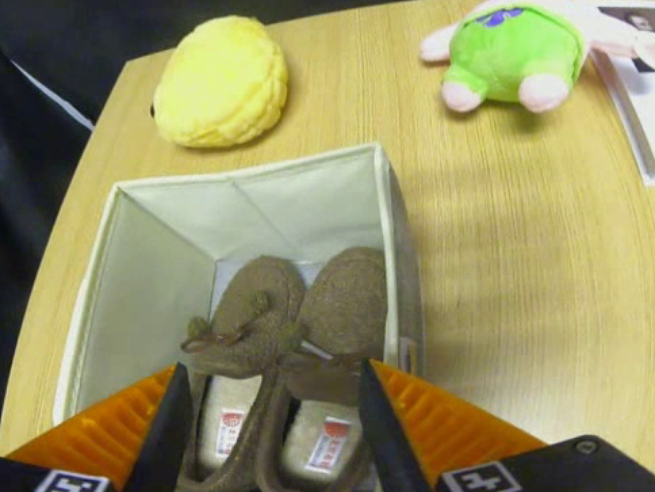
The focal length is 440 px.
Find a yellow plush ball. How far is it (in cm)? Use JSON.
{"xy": [223, 83], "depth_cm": 42.7}
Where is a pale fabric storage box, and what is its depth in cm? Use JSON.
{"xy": [152, 239], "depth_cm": 30.8}
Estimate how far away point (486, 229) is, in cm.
35.2
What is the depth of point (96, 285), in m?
0.252
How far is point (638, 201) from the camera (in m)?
0.298
